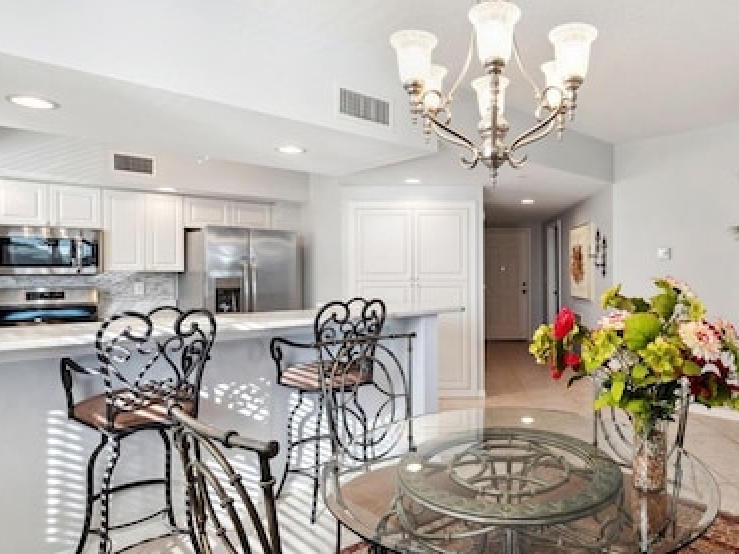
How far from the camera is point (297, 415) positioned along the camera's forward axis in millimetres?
3180

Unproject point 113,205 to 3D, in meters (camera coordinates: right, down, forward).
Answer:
(-2.21, -0.65, 5.08)

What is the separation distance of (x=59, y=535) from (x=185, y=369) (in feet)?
2.98

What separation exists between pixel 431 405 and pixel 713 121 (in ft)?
10.9

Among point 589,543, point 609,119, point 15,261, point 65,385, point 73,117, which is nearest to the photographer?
point 589,543

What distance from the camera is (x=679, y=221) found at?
13.7ft

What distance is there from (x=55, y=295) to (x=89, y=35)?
135 inches

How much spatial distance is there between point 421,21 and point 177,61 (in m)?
1.16

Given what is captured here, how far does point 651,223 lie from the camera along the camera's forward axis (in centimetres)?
442

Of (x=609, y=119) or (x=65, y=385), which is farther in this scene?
(x=609, y=119)

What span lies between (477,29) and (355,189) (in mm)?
3334

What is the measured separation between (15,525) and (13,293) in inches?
120

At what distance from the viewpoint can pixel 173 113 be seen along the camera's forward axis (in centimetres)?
265

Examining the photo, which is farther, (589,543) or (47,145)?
(47,145)

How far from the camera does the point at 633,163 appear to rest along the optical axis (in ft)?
15.0

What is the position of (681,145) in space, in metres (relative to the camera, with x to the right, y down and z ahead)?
(2.88, -1.22, 4.14)

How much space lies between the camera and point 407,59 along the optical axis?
1.88 m

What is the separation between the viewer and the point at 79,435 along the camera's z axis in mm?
2502

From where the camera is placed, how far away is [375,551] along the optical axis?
1.70 m

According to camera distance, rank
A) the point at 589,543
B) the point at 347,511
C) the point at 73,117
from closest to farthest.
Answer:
the point at 589,543 < the point at 347,511 < the point at 73,117

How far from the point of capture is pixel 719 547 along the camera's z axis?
6.54 ft

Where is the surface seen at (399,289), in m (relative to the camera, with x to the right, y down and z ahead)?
(0.35, 0.12, 4.95)

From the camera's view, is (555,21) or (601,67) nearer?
(555,21)
